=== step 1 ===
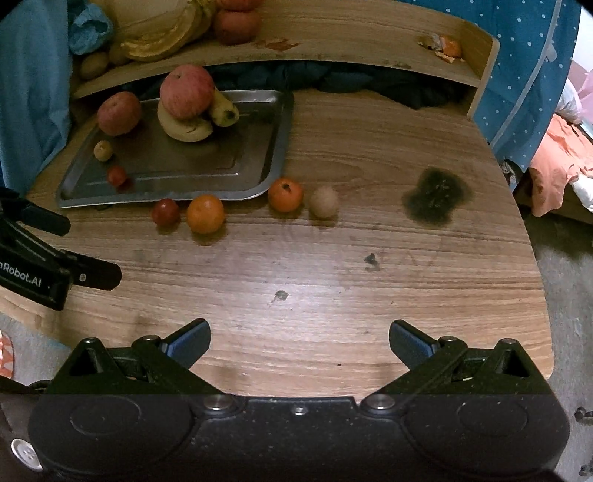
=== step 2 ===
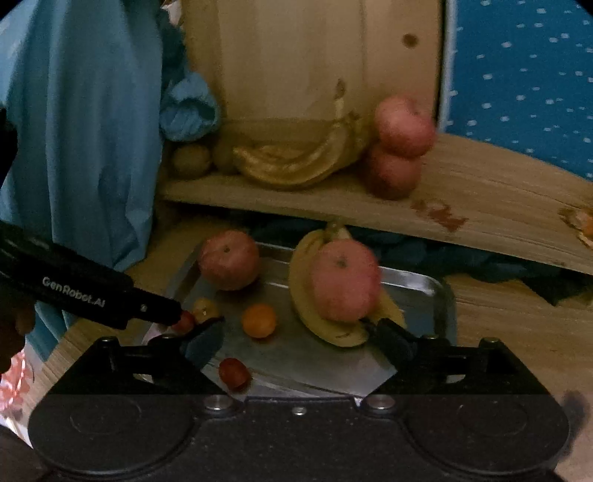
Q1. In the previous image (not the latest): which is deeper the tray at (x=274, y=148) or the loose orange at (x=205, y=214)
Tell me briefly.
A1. The tray is further away.

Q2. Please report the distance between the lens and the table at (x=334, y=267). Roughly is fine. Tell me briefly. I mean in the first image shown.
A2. Depth: 21 centimetres.

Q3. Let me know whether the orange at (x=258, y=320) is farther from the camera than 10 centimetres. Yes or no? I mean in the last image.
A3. Yes.

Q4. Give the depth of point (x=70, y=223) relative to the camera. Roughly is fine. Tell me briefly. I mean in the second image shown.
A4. It's about 24 centimetres away.

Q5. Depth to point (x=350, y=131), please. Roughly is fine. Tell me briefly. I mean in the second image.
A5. 28 centimetres, roughly.

